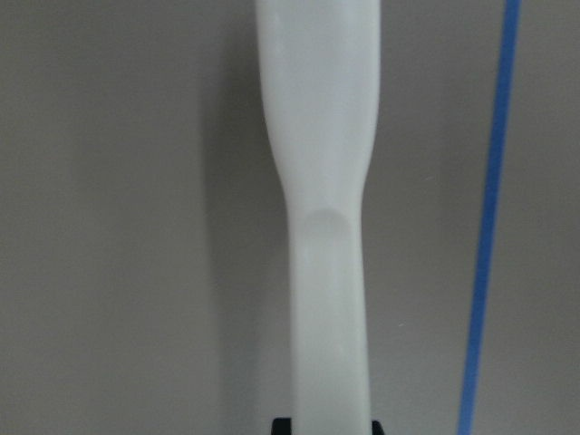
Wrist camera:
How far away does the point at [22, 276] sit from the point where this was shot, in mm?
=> About 270 millimetres.
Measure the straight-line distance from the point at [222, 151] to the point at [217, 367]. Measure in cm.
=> About 14.5 centimetres.
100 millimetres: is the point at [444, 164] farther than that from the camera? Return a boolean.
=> True
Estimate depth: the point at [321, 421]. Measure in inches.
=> About 6.0 inches.
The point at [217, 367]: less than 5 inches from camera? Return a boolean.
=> False
